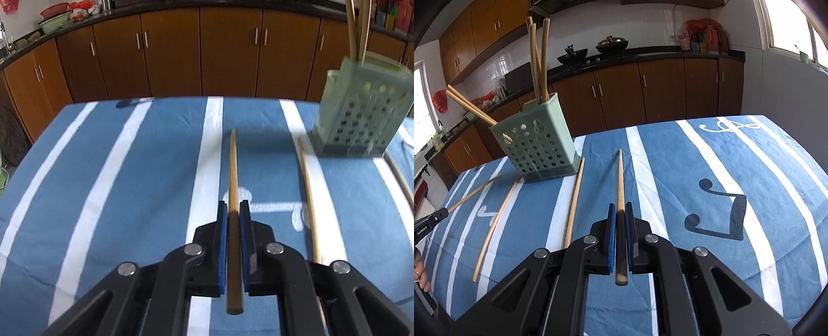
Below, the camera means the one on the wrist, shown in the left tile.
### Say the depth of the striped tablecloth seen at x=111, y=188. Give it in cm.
Looks like 24.0 cm.

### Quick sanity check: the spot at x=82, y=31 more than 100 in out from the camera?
no

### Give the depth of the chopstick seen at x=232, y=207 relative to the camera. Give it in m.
Close to 0.125 m.

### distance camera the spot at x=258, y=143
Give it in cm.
The camera is 28.4 cm from the spot at x=258, y=143.

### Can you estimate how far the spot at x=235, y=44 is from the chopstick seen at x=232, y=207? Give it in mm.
I get 1276 mm.

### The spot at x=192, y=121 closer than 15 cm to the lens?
no

